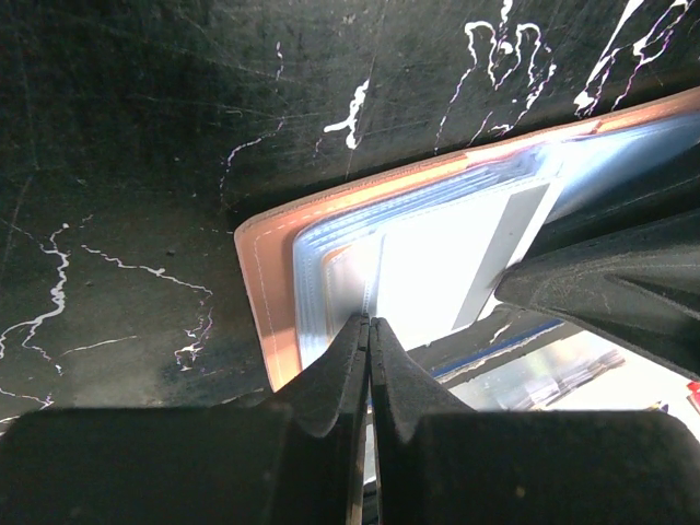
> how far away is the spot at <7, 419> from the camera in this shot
around 13.0cm
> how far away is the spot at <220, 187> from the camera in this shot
around 9.3cm
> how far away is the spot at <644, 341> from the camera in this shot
around 16.1cm
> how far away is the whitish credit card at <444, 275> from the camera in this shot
around 14.5cm
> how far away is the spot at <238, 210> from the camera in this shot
around 10.1cm
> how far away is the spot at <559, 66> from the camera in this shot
around 10.6cm
